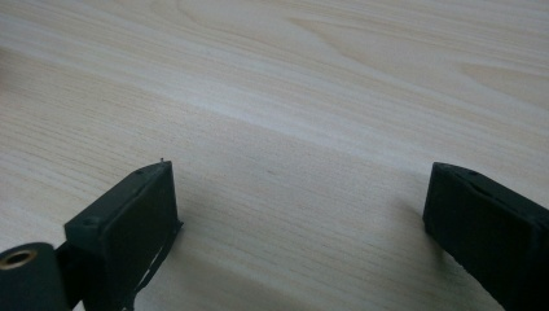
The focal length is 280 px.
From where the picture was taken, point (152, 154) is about 0.11 meters away.
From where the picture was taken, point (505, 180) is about 0.11 meters away.
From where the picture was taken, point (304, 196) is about 0.10 meters away.
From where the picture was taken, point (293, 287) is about 0.09 meters away.
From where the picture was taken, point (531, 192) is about 0.10 meters away.
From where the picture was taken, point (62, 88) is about 0.13 meters away.
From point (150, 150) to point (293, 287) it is 0.08 meters.
